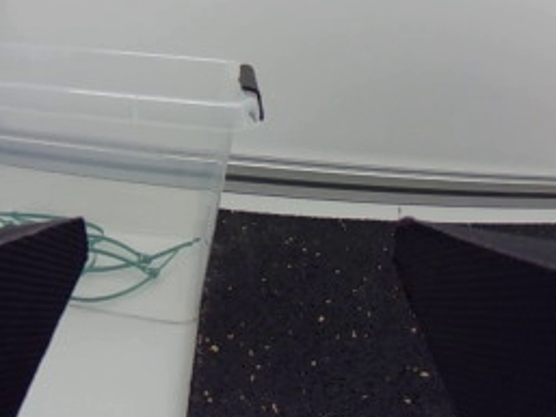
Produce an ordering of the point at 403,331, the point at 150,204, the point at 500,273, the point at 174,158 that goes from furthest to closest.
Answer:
the point at 403,331 → the point at 150,204 → the point at 174,158 → the point at 500,273

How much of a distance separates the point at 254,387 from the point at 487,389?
0.789ft

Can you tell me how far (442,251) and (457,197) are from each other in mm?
596

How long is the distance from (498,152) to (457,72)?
14.3 centimetres

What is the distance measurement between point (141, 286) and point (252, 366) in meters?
0.12

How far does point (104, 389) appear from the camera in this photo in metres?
0.28

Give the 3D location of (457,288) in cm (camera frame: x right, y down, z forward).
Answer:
(3.2, 1.5, 8.4)

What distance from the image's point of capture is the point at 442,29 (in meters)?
0.59

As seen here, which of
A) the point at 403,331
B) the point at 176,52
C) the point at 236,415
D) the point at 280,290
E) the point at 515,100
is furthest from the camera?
the point at 515,100

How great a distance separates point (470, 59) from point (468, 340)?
24.37 inches

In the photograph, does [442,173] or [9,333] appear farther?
[442,173]

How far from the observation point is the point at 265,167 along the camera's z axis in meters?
0.61

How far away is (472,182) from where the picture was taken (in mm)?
639

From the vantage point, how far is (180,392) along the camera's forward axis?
0.30m

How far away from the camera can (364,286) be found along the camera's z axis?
42.0 cm

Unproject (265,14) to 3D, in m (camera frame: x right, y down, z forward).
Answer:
(-0.014, -0.238, 0.569)

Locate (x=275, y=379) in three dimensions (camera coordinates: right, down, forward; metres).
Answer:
(0.000, 0.112, 0.306)

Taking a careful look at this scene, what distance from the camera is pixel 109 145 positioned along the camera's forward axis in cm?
28.7

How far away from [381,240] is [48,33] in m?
0.48

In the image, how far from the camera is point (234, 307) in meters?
0.37

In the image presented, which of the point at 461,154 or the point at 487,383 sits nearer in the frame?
the point at 487,383

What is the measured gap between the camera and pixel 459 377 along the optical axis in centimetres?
8.3

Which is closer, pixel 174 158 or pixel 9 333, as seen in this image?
pixel 9 333
